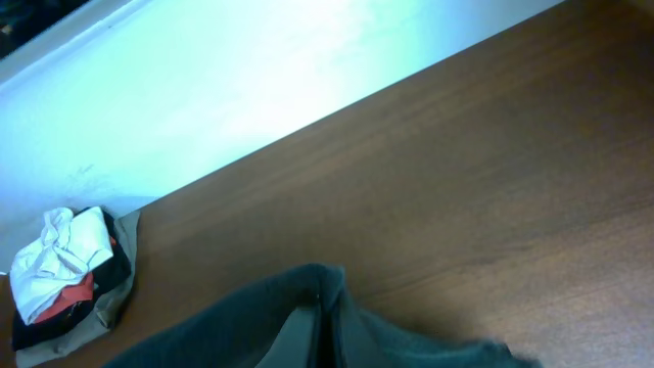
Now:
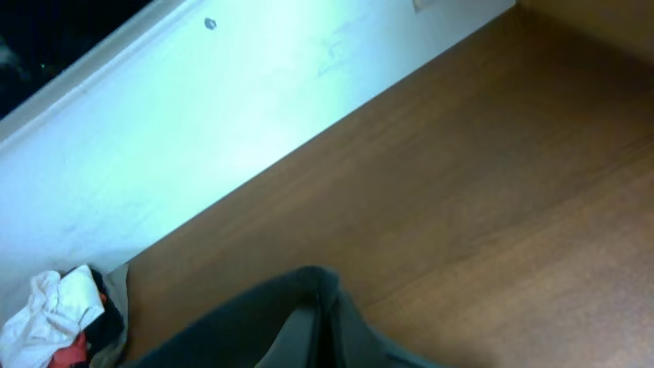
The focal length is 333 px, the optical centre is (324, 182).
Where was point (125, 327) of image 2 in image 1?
[132, 273]
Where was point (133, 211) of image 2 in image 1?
[149, 159]
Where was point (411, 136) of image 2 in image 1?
[450, 121]
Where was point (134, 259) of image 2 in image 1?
[146, 207]
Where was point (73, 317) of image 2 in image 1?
[82, 257]
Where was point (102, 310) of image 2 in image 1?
[111, 253]
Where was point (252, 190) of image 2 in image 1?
[273, 155]
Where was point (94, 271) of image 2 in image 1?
[106, 214]
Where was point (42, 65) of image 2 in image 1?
out of view
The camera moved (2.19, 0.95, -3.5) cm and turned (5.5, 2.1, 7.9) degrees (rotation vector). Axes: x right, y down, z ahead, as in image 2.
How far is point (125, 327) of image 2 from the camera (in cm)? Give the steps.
Match in image 1: (132, 273)
Lens distortion: small
Without the rotation = (132, 273) rotated by (-5.5, -2.1, -7.9) degrees = (126, 339)
Disparity in y = 339 - 327 = 12 px
Pixels from centre = 339 - 182 = 157 px
Depth = (focal length · move down - pixels from centre · move ahead) / disparity = (333 · 0.95 - 157 · (-3.5)) / 12 = (316.35 - (-549.5)) / 12 = 865.85 / 12 = 72.2 cm
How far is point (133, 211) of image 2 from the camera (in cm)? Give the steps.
Match in image 1: (149, 159)
Lens distortion: small
Without the rotation = (149, 159) rotated by (-5.5, -2.1, -7.9) degrees = (134, 216)
Disparity in y = 216 - 211 = 5 px, too small to triangulate
Depth by eye ≈ 74.9 cm
